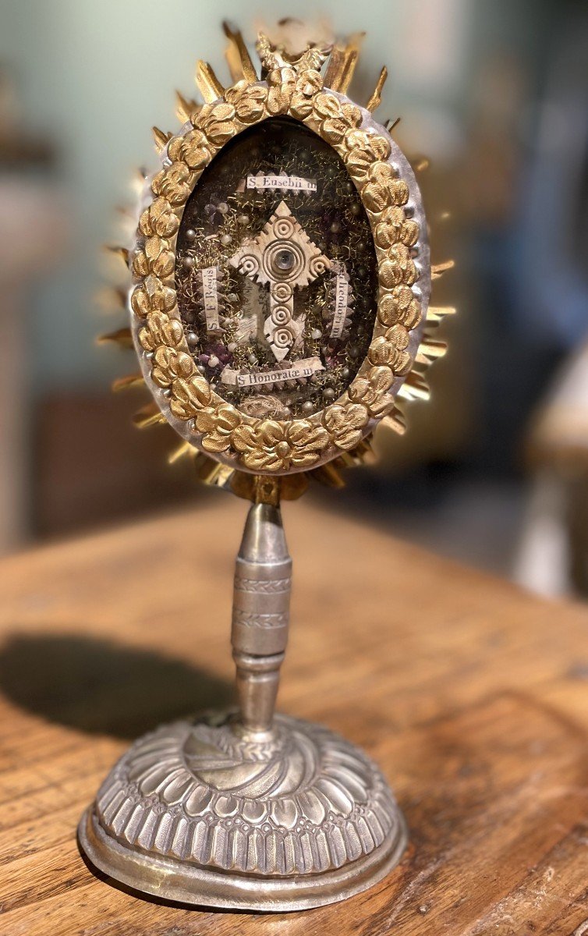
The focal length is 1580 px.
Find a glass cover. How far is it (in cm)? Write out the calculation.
Position in the image: (277, 272)
Edge pixels: (274, 118), (280, 418)
Size in pixels = √((280 - 274)² + (418 - 118)²) = 300 px
Real size ≈ 6.9 cm
Depth = focal length × real size / size in pixels = 1580 × 6.9 / 300 = 36.3 cm
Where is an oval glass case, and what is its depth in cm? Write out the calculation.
Position in the image: (279, 273)
Edge pixels: (267, 473), (290, 65)
Size in pixels = √((290 - 267)² + (473 - 65)²) = 409 px
Real size ≈ 9.4 cm
Depth = focal length × real size / size in pixels = 1580 × 9.4 / 409 = 36.3 cm
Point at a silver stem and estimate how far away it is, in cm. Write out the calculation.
Position in the image: (261, 614)
Edge pixels: (256, 730), (265, 504)
Size in pixels = √((265 - 256)² + (730 - 504)²) = 226 px
Real size ≈ 5.5 cm
Depth = focal length × real size / size in pixels = 1580 × 5.5 / 226 = 38.5 cm
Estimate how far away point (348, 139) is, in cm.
35.6
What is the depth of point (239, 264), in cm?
36.4
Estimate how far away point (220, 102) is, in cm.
35.7
